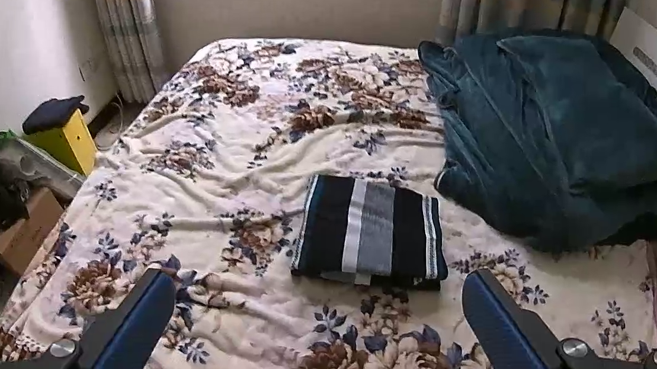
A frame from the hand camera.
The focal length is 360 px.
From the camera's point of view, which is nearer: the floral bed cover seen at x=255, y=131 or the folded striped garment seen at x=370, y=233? The folded striped garment.
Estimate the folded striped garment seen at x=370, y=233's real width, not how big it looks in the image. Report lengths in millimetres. 291 millimetres.
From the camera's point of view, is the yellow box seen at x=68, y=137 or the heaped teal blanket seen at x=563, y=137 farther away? The yellow box.
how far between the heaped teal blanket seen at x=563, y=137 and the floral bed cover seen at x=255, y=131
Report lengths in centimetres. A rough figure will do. 86 centimetres.
